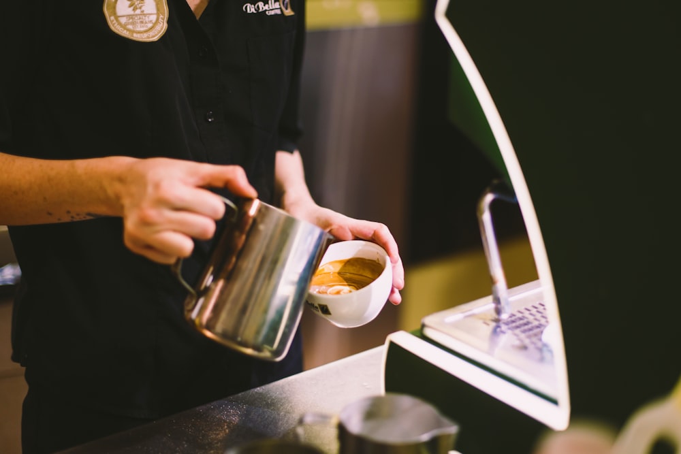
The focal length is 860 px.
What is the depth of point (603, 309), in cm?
62.1
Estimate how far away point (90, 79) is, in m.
0.79
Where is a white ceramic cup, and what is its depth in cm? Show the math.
Location: (359, 297)
Edges: (337, 325), (374, 243)
Apparent span = √((374 - 337)² + (325 - 243)²) = 90 px
Actual span ≈ 7.9 cm
Depth = focal length · actual span / apparent span = 860 · 7.9 / 90 = 75.5 cm
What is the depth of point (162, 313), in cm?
84.8
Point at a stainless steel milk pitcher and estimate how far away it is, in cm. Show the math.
Location: (256, 279)
Edges: (227, 346), (284, 212)
Apparent span = √((284 - 227)² + (346 - 212)²) = 146 px
Actual span ≈ 10.7 cm
Depth = focal length · actual span / apparent span = 860 · 10.7 / 146 = 63.0 cm
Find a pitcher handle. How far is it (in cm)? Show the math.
Location: (180, 259)
Edges: (180, 282), (230, 201)
Apparent span = √((230 - 180)² + (282 - 201)²) = 95 px
Actual span ≈ 7.1 cm
Depth = focal length · actual span / apparent span = 860 · 7.1 / 95 = 64.3 cm
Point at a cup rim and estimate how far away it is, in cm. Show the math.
Location: (364, 288)
Edges: (319, 299), (386, 252)
Apparent span = √((386 - 319)² + (299 - 252)²) = 82 px
Actual span ≈ 7.2 cm
Depth = focal length · actual span / apparent span = 860 · 7.2 / 82 = 75.5 cm
